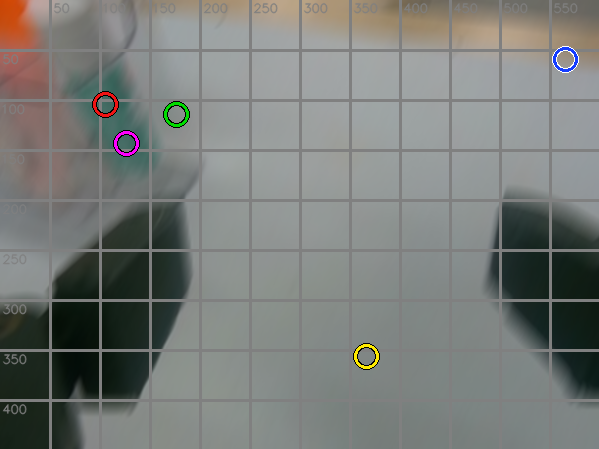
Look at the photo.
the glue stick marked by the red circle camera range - 6 inches.
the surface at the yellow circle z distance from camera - 7 inches.
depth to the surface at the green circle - 8 inches.
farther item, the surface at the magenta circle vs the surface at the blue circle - The surface at the blue circle.
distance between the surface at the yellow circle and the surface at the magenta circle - 5 inches.
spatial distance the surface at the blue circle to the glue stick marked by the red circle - 14 inches.
